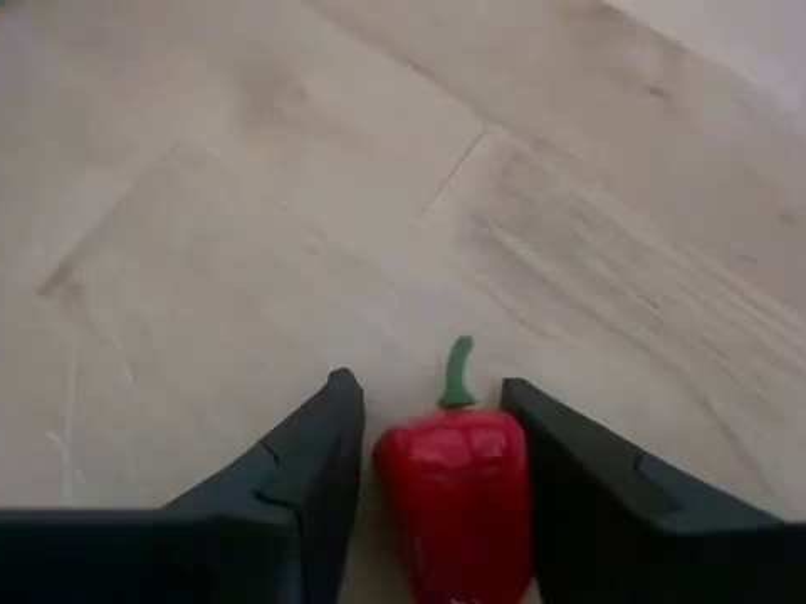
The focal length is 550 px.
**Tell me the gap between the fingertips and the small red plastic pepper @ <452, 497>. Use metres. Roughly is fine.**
Looks like 0.03 m.

